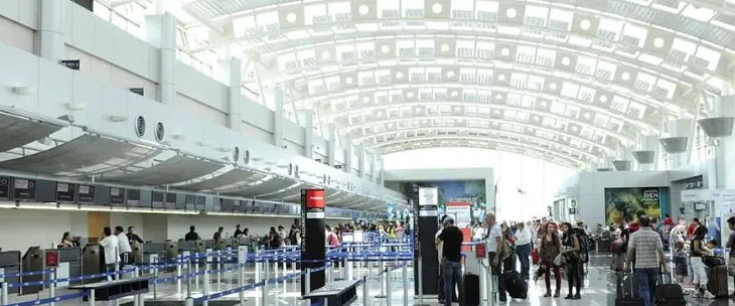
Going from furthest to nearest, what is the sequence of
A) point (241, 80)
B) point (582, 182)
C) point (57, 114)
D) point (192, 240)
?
point (582, 182) > point (241, 80) > point (192, 240) > point (57, 114)

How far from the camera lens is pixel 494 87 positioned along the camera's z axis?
52.6 meters

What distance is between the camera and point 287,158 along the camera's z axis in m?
42.3

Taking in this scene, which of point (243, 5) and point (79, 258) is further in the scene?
point (243, 5)

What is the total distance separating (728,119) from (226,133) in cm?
2001

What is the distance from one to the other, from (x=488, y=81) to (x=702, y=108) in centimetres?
1225

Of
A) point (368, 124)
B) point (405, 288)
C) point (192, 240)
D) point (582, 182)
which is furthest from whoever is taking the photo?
point (368, 124)

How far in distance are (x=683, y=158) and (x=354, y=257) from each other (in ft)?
119

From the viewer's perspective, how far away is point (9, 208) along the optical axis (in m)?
21.6

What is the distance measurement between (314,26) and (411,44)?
918cm

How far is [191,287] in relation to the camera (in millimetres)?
23607

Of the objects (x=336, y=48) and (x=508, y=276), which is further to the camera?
(x=336, y=48)

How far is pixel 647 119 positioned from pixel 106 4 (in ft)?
120

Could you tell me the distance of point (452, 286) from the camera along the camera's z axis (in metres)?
16.1

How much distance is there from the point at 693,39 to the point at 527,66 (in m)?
10.0

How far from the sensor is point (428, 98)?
5918cm

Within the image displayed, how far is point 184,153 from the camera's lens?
2570 cm

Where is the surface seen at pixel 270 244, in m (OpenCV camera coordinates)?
(-3.56, 3.34, 33.73)

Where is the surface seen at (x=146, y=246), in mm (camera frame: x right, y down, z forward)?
(-6776, 2854, 28288)

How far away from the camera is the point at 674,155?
5432cm

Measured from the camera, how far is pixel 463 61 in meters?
46.2

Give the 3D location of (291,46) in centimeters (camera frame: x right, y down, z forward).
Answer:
(-330, -461, 3980)
